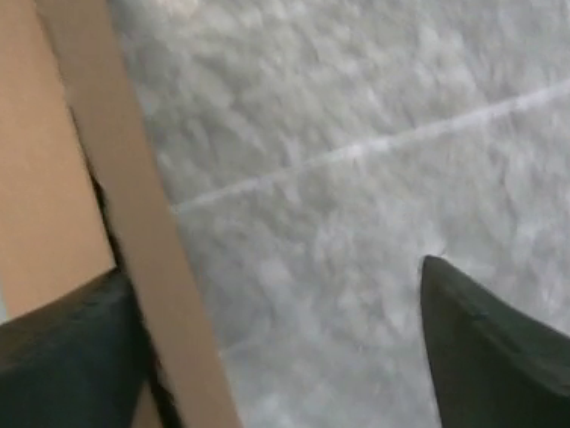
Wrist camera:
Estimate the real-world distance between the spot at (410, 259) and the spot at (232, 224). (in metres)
0.095m
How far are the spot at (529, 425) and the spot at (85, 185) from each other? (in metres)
0.104m
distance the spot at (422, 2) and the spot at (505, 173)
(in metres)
0.099m
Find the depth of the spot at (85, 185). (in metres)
0.136m
